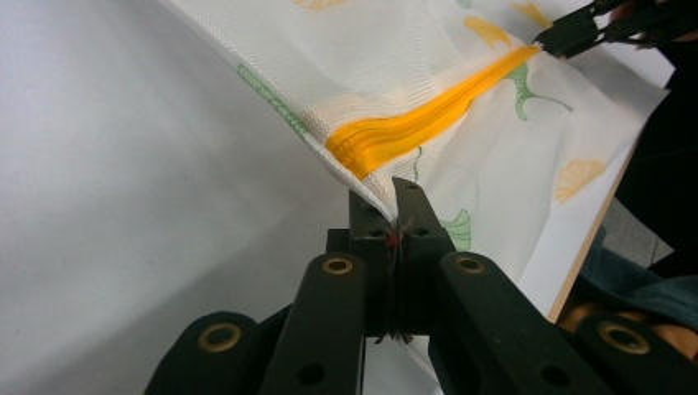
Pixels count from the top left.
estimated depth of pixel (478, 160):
7.8in
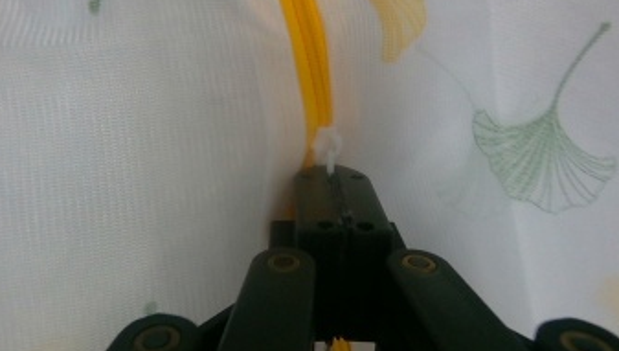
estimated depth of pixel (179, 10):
3.6in
